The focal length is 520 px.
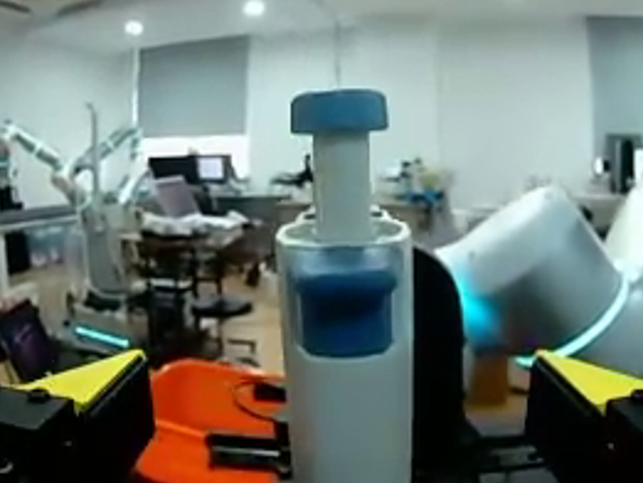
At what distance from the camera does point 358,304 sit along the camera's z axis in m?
0.08

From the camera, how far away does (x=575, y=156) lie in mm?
4743

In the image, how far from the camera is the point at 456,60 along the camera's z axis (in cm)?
492.1

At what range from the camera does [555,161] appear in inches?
189.13

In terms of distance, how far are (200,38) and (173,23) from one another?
722 millimetres

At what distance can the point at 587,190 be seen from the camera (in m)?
4.74

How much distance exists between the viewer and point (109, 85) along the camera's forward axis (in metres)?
5.90

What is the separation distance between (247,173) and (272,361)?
3299 millimetres

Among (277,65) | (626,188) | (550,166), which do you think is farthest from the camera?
(277,65)

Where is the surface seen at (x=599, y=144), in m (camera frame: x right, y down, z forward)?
(2.780, -0.901, 4.641)

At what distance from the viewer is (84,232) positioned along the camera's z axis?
9.169 feet

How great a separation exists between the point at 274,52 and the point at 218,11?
3.410 feet

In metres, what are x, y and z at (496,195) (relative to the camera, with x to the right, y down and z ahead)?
(1.735, -0.425, 4.991)

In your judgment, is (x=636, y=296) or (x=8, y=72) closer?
(x=636, y=296)

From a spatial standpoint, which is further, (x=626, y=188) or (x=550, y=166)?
(x=550, y=166)

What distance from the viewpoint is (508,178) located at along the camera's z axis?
4.94 m

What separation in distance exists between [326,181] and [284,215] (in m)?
4.05

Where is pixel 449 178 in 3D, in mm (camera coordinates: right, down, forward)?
(1154, -552, 4599)

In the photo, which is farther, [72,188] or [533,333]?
[72,188]

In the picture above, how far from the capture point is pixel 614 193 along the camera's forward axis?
4.42 meters

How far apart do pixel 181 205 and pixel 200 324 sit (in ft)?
2.57

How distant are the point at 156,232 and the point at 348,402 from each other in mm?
2356

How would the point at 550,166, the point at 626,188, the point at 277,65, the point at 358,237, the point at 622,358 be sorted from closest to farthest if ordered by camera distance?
the point at 358,237 → the point at 622,358 → the point at 626,188 → the point at 550,166 → the point at 277,65
